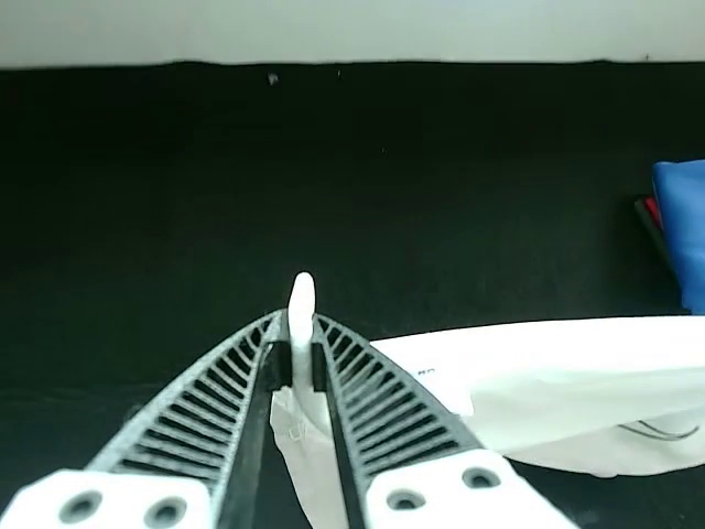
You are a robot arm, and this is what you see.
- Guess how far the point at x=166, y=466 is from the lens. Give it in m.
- Around 0.081 m
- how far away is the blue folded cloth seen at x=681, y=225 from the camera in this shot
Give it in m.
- Around 0.449 m
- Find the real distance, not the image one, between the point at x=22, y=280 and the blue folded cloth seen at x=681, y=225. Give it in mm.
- Around 569 mm
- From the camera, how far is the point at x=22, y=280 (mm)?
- Around 414 mm
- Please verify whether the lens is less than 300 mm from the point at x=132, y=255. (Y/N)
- N
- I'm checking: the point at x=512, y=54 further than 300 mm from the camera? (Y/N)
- Y
